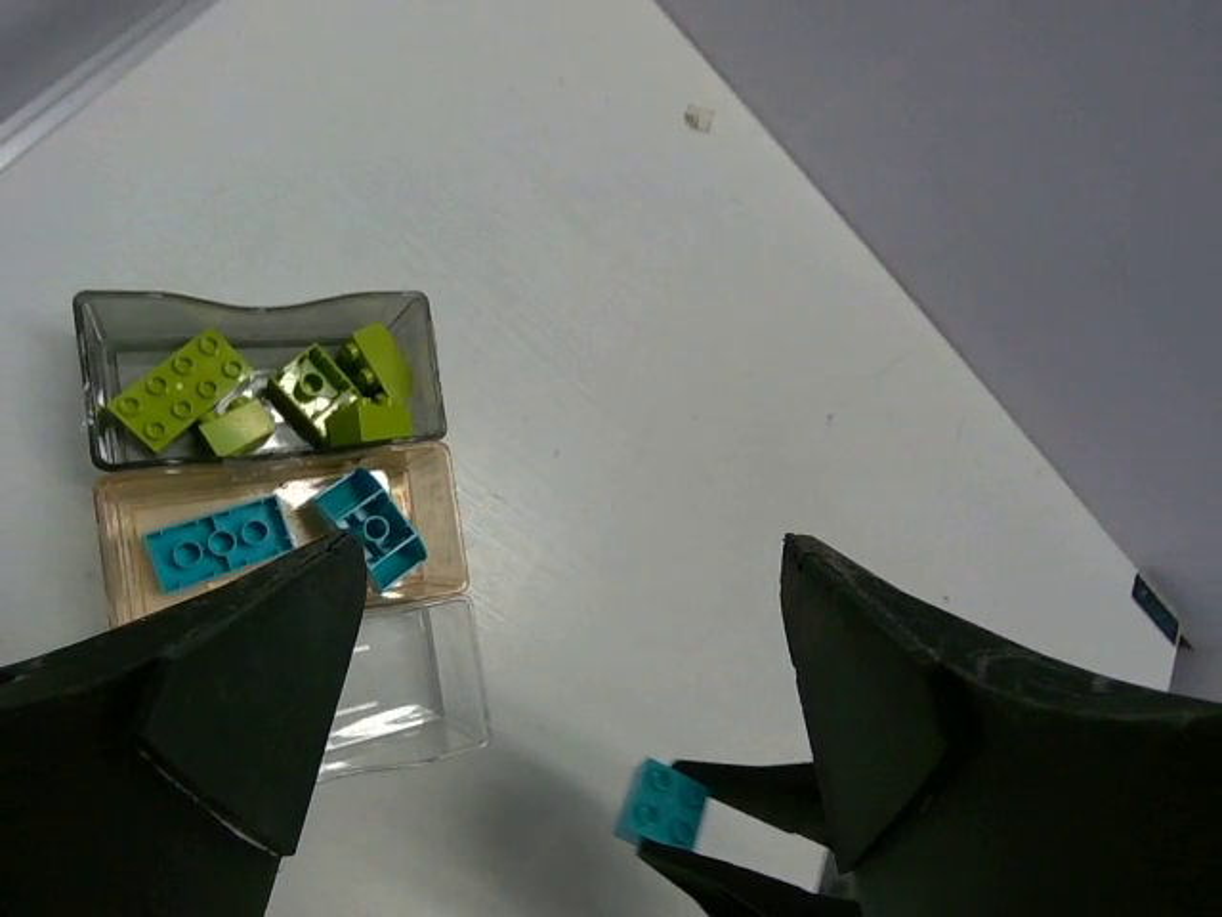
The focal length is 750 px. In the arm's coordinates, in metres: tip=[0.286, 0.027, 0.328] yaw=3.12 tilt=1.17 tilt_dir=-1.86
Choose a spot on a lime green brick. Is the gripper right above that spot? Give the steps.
Lime green brick: at (172, 396)
Where the gripper would land: (287, 594)
Gap right in the image ~ -0.068 m
Gap up in the image ~ 0.096 m
Image right, in the arm's axes = (cos(yaw), sin(yaw)) = (cos(3.12), sin(3.12)) = (-1.000, 0.022)
Image up, in the arm's axes = (-sin(yaw), cos(yaw)) = (-0.022, -1.000)
Move = gap right * image right + gap up * image up = -0.068 * (-1.000, 0.022) + 0.096 * (-0.022, -1.000) = (0.066, -0.097) m
Target = tip + move = (0.286, 0.027) + (0.066, -0.097) = (0.352, -0.070) m
Distance to move = sqrt(0.066**2 + (-0.097)**2) = 0.117 m
Lined up (within 0.02 m)? 0.117 >= 0.02, so no
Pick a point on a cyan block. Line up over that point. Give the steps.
Cyan block: at (663, 803)
Where the gripper would land: (287, 594)
Gap right in the image ~ 0.130 m
Gap up in the image ~ -0.089 m
Image right, in the arm's axes = (cos(yaw), sin(yaw)) = (cos(3.12), sin(3.12)) = (-1.000, 0.022)
Image up, in the arm's axes = (-sin(yaw), cos(yaw)) = (-0.022, -1.000)
Move = gap right * image right + gap up * image up = 0.130 * (-1.000, 0.022) + (-0.089) * (-0.022, -1.000) = (-0.128, 0.092) m
Target = tip + move = (0.286, 0.027) + (-0.128, 0.092) = (0.158, 0.119) m
Distance to move = sqrt((-0.128)**2 + 0.092**2) = 0.158 m
Lined up already (within 0.02 m)? 0.158 >= 0.02, so no
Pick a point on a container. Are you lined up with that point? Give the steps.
Container: at (128, 333)
Where the gripper would land: (287, 594)
Gap right in the image ~ -0.091 m
Gap up in the image ~ 0.127 m
Image right, in the arm's axes = (cos(yaw), sin(yaw)) = (cos(3.12), sin(3.12)) = (-1.000, 0.022)
Image up, in the arm's axes = (-sin(yaw), cos(yaw)) = (-0.022, -1.000)
Move = gap right * image right + gap up * image up = -0.091 * (-1.000, 0.022) + 0.127 * (-0.022, -1.000) = (0.088, -0.129) m
Target = tip + move = (0.286, 0.027) + (0.088, -0.129) = (0.374, -0.102) m
Distance to move = sqrt(0.088**2 + (-0.129)**2) = 0.156 m
Lined up (within 0.02 m)? 0.156 >= 0.02, so no
